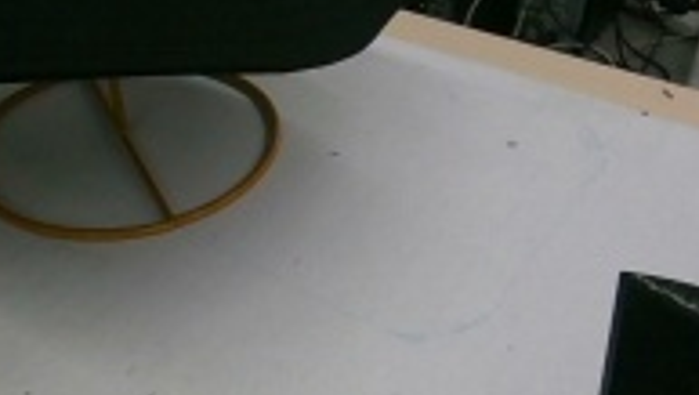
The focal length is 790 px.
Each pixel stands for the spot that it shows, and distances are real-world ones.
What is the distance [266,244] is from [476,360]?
9.8cm

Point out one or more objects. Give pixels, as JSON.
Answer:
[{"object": "thin wooden ring stand", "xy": [124, 157]}]

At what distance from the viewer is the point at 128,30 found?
0.24 metres

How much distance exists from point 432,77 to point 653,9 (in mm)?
1636

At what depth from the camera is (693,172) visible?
38.6 centimetres

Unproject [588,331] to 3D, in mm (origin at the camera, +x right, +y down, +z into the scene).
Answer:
(85, 50, 304)

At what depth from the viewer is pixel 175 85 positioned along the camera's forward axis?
0.43 meters

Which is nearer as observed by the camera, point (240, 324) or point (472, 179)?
point (240, 324)

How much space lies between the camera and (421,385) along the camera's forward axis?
27.8cm

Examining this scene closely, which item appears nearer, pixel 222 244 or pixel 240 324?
pixel 240 324

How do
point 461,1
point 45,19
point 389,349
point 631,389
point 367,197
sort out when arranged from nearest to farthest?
point 631,389, point 45,19, point 389,349, point 367,197, point 461,1

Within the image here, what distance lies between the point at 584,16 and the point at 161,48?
1.60 metres

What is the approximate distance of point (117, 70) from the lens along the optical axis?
0.24m

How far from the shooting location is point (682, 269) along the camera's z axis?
0.33 m

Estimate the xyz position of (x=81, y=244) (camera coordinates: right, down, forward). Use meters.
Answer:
(-0.115, 0.020, 0.325)

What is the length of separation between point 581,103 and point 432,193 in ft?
0.36

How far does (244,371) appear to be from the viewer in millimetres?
277

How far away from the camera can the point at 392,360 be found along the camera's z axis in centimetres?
28.6
